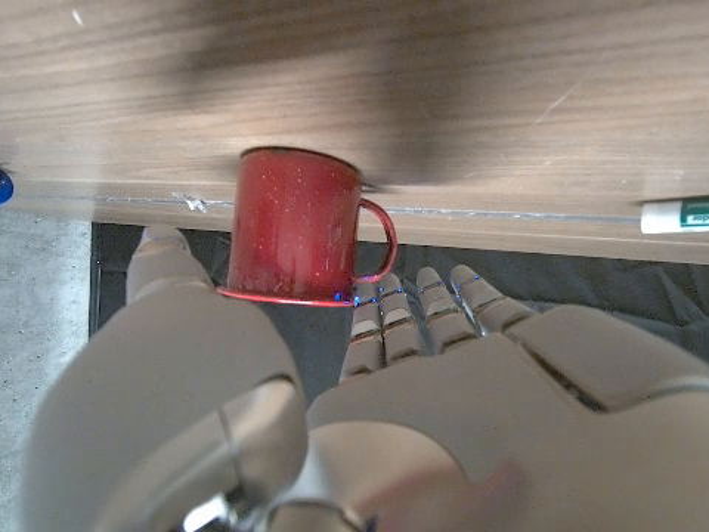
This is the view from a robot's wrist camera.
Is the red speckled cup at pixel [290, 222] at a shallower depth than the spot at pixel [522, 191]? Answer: yep
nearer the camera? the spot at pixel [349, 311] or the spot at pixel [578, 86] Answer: That's the spot at pixel [578, 86].
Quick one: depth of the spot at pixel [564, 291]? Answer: Somewhere near 501 mm.
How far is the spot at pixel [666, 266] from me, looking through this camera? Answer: That's 465 mm.
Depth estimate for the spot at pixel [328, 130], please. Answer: I'd estimate 157 mm.
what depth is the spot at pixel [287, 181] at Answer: The depth is 176 mm.
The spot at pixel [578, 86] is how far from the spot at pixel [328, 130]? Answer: That's roughly 99 mm.
